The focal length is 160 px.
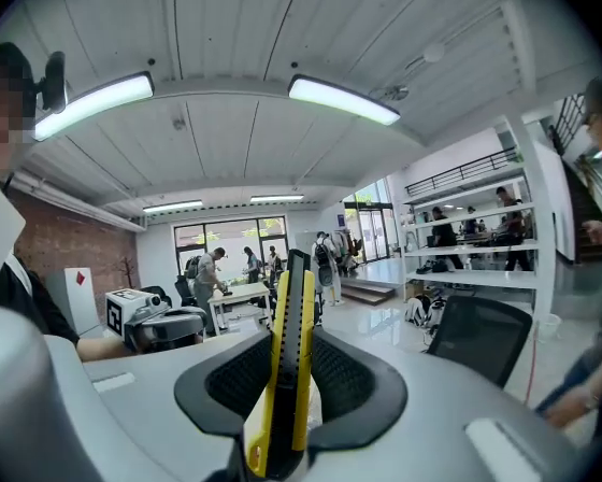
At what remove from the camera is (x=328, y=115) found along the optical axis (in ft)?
5.621

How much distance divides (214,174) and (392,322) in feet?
12.932

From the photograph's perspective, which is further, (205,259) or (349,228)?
(349,228)

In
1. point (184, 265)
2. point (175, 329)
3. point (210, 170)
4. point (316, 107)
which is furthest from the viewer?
point (184, 265)

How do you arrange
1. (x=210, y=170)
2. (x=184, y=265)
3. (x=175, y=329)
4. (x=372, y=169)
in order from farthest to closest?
(x=184, y=265) > (x=372, y=169) > (x=210, y=170) > (x=175, y=329)

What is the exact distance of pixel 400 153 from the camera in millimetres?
2604

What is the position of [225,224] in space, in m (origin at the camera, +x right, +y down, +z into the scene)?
(-2.341, -0.538, 4.714)

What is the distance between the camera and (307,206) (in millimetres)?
5354

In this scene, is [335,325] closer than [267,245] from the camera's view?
Yes

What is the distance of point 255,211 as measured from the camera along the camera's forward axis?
4816 mm

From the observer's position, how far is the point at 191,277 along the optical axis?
2462mm

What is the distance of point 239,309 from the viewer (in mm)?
3830

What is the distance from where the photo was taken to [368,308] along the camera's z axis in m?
2.969

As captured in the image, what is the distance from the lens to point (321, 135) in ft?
6.838

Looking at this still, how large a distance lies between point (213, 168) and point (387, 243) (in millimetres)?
6311

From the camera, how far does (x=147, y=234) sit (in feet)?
11.848

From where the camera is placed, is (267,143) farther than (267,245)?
No

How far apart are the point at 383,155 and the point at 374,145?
46.6cm

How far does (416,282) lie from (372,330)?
1.062 metres

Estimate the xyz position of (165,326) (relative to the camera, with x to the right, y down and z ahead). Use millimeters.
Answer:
(-200, 124, 174)

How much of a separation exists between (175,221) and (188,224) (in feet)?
1.290

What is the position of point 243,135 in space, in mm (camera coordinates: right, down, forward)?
(-721, -1376, 1823)

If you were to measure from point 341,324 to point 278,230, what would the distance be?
141.99 inches
